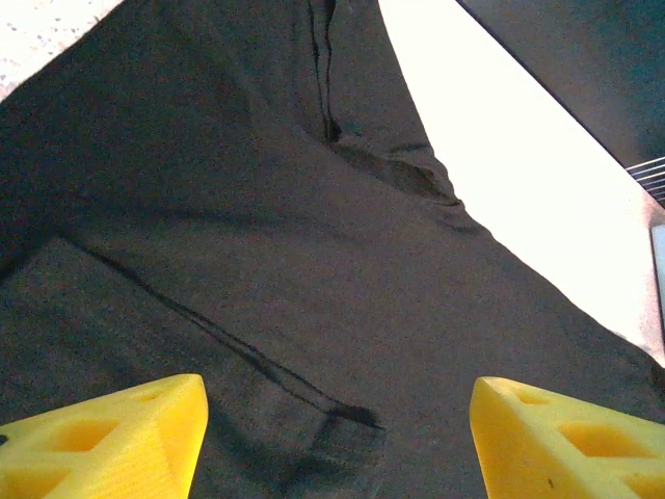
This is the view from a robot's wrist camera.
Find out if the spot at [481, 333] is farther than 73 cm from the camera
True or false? false
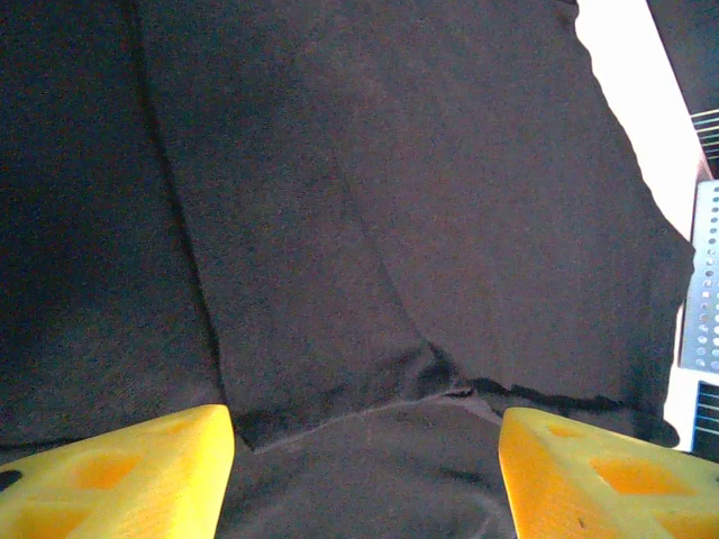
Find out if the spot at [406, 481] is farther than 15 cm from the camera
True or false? true
